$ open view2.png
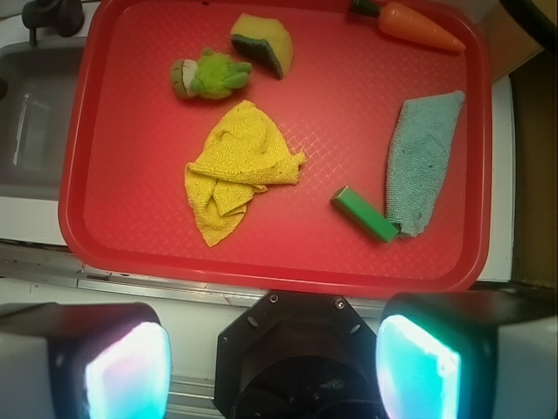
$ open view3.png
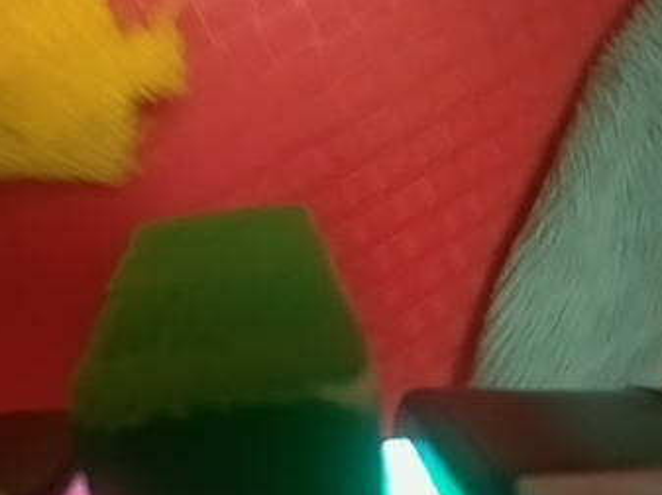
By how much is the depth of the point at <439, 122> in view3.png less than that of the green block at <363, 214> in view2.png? 12.3 cm
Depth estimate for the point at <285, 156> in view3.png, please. About 12.6 cm
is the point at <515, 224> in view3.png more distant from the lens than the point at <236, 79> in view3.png Yes
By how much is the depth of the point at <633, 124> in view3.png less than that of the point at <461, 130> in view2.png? 15.4 cm
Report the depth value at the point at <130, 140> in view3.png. About 10.5 cm
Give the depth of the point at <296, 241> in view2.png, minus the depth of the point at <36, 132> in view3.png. 19.0 cm
